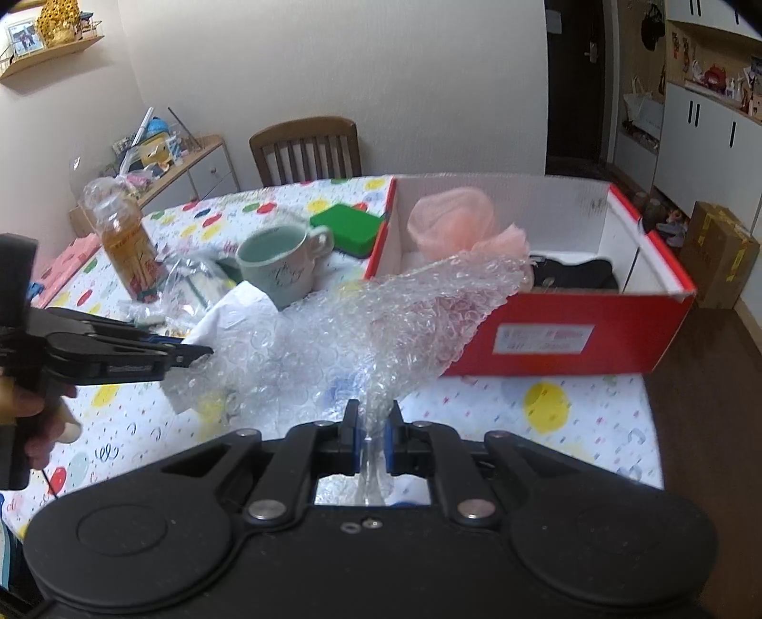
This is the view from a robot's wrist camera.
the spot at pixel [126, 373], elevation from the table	14.3cm
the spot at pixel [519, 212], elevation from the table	5.3cm
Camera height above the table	25.7cm
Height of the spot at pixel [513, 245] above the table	7.9cm
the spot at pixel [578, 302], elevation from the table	9.6cm
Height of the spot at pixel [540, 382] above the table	0.0cm
